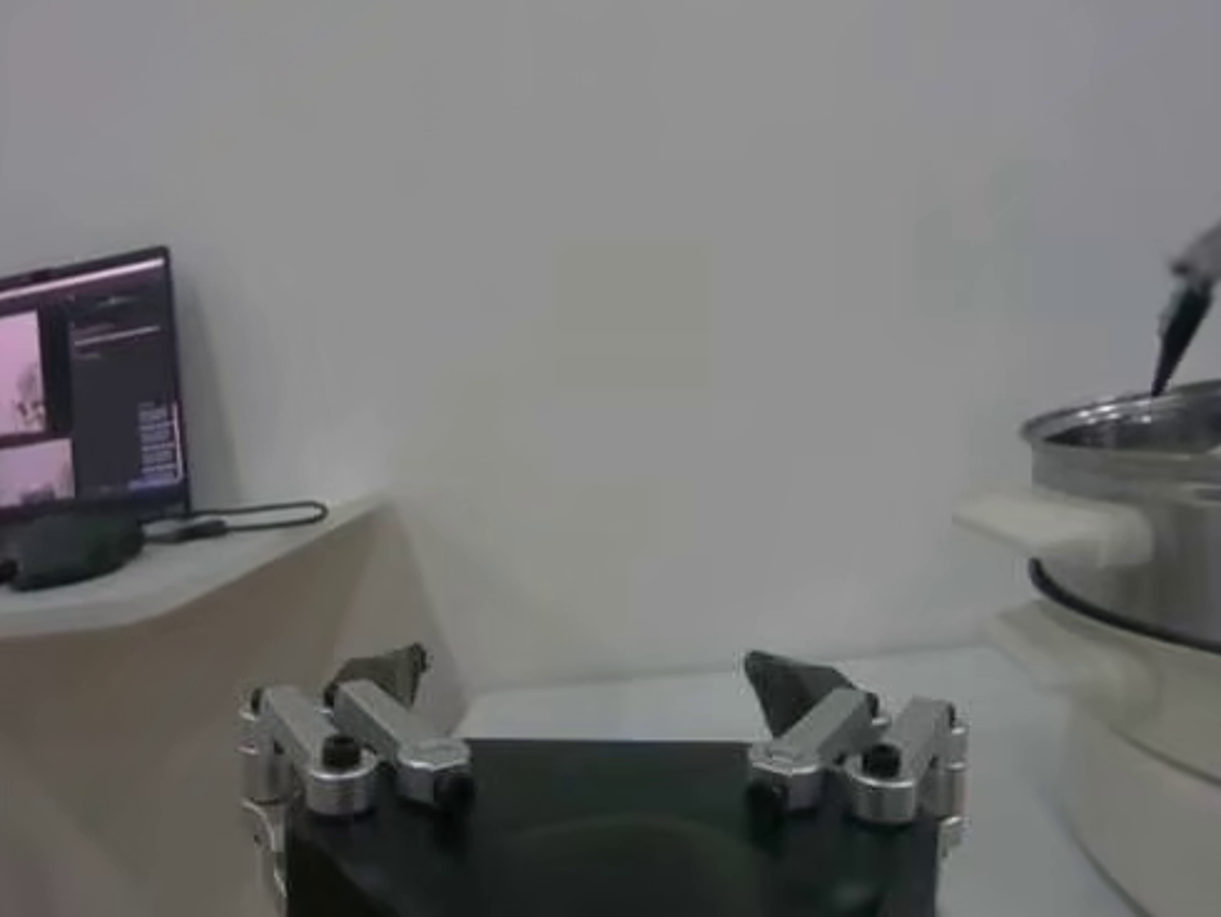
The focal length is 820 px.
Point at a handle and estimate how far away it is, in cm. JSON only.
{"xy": [1065, 529], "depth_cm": 33.6}
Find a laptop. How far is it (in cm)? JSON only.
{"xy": [23, 365], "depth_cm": 81.5}
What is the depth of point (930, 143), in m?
0.649
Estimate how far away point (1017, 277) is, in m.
0.646
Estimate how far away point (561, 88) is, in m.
0.705
